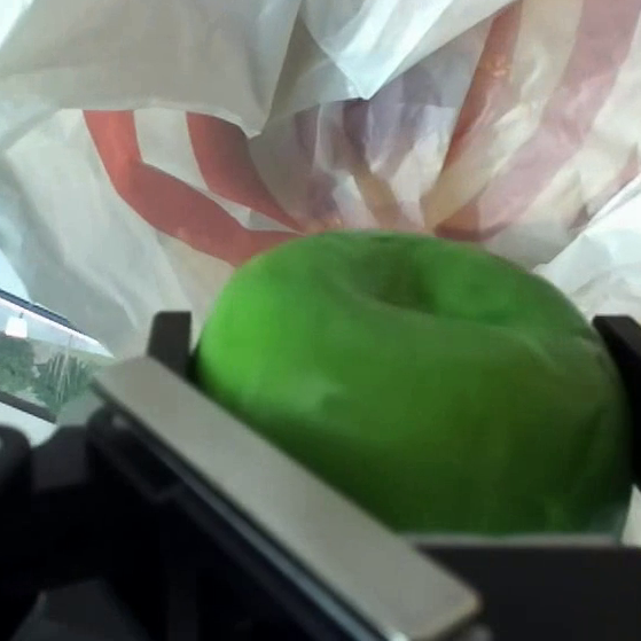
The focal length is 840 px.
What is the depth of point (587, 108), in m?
0.33
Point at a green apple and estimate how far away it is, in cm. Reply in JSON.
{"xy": [408, 361], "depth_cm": 11.6}
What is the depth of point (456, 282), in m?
0.14
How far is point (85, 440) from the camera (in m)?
0.12
